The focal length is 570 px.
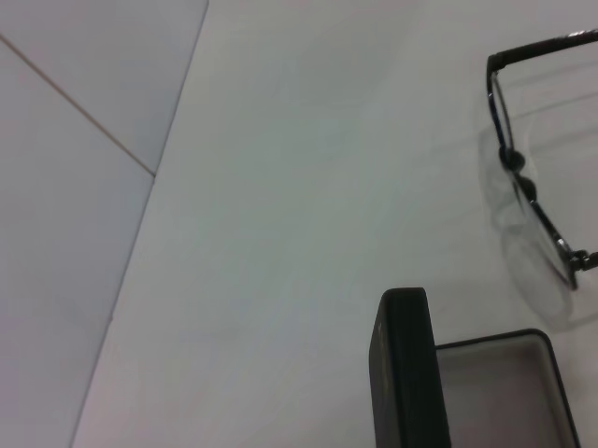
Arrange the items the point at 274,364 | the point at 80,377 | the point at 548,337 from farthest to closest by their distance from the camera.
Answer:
the point at 80,377 > the point at 274,364 > the point at 548,337

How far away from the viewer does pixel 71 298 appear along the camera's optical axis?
40.5cm

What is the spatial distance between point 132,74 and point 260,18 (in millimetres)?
156

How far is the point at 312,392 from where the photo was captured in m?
0.317

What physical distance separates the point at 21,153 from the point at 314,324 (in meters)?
0.231

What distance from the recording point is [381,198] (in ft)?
1.217

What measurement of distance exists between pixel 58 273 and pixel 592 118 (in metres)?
0.354

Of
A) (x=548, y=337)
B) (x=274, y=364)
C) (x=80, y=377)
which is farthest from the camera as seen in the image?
(x=80, y=377)

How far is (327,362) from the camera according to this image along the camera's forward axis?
0.323 m

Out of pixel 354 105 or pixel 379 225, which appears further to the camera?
pixel 354 105

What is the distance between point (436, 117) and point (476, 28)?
0.084 metres

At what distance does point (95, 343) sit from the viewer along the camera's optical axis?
418mm

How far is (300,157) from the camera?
17.09 inches

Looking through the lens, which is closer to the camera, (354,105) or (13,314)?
(13,314)

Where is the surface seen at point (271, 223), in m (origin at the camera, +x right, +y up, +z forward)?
(-0.016, 0.002, 0.410)

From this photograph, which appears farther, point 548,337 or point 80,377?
point 80,377

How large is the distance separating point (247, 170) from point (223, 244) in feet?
0.229

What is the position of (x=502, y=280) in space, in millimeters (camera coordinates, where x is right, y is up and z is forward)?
(109, -28, 299)

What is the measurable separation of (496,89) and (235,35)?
0.311 m

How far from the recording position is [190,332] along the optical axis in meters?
0.389

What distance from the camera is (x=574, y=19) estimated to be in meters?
0.376

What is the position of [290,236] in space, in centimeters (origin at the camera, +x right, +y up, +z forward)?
(-0.2, -0.7, 39.2)

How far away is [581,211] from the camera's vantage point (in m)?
0.299
